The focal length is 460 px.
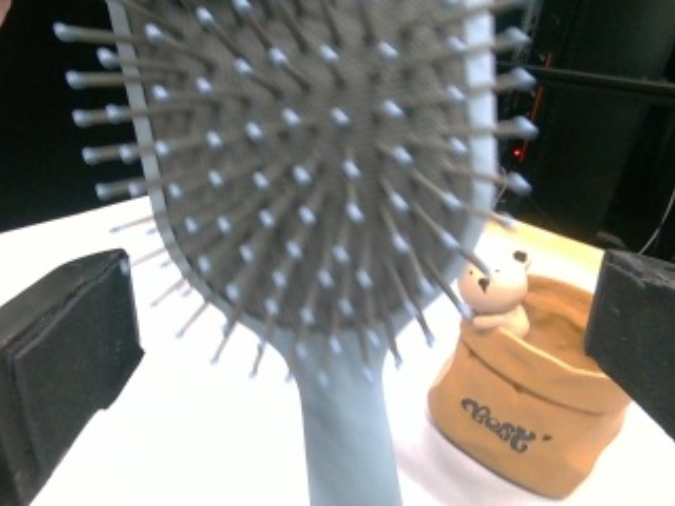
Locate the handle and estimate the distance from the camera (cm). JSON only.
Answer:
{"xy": [346, 443], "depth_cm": 11.1}

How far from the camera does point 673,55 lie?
1369 mm

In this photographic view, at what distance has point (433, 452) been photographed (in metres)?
0.229

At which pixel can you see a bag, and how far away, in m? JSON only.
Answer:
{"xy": [530, 412], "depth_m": 0.192}

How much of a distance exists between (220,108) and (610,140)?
5.499 feet

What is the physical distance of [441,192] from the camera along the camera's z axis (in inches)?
2.97

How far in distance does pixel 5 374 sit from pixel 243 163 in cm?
4.5

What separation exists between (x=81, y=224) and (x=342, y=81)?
431 millimetres

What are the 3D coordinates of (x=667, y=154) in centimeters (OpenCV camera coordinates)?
(98.8, -29.5, 139.7)

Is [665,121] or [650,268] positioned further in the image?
[665,121]

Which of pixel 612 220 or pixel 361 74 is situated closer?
pixel 361 74

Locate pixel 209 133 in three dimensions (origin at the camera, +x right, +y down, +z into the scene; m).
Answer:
(-0.022, -0.021, 0.079)

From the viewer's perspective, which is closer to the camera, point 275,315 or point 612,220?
point 275,315

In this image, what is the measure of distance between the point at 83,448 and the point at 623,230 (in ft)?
5.622

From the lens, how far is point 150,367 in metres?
0.268

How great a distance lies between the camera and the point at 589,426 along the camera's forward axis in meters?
0.187

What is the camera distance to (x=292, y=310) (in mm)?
100

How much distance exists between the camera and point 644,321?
8.0 cm

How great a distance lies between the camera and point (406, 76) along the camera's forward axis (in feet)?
0.235
